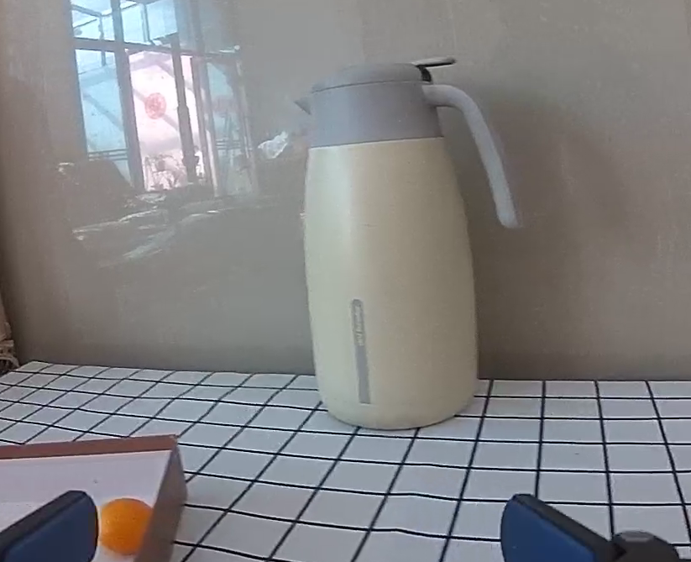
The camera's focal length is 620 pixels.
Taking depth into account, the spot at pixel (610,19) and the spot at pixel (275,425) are eighteen inches apart.
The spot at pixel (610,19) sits nineteen inches from the camera.
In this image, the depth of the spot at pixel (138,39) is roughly twenty-five inches.
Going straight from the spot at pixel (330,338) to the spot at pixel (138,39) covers sixteen inches.
